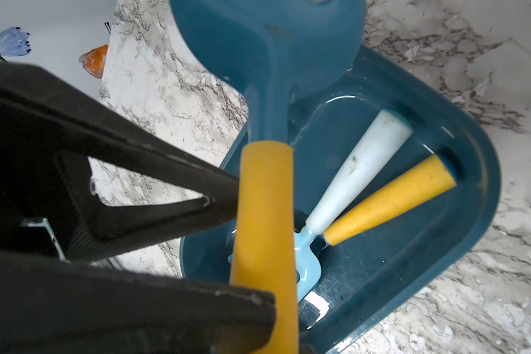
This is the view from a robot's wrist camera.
breadth of the wooden handle seen at <427, 180> - 2.2 cm
the wooden handle seen at <427, 180> distance from lens - 18.1 cm
